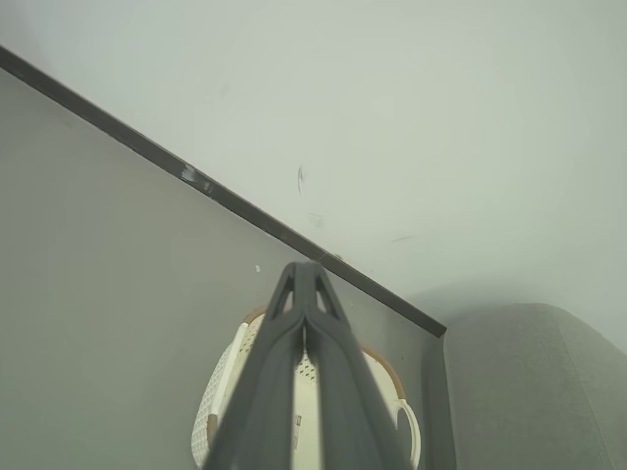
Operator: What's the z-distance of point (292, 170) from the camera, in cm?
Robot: 61.9
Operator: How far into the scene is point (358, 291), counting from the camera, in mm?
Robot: 790
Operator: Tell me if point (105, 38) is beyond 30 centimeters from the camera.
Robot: Yes.
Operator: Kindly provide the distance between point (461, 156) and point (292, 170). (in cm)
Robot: 30.2
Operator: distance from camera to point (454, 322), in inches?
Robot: 30.4
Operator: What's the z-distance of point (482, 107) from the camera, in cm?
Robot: 47.3
